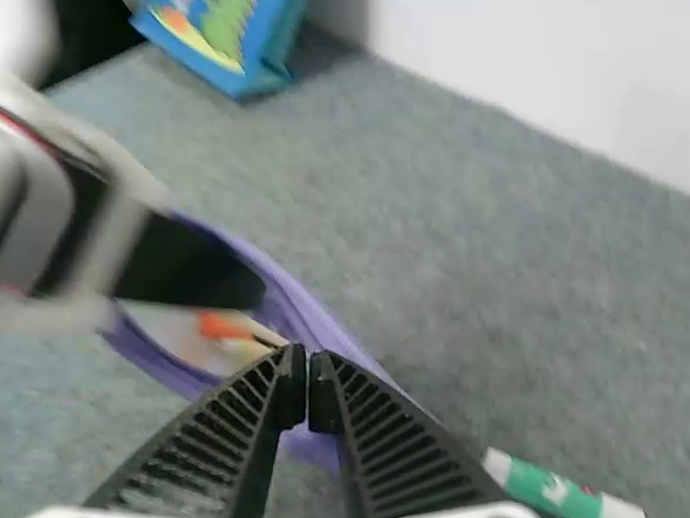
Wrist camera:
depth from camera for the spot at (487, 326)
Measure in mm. 361 millimeters.
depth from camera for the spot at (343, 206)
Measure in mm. 441 millimeters.
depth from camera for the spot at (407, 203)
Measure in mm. 440 millimeters.
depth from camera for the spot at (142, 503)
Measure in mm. 77 millimeters.
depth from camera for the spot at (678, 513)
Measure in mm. 282 millimeters.
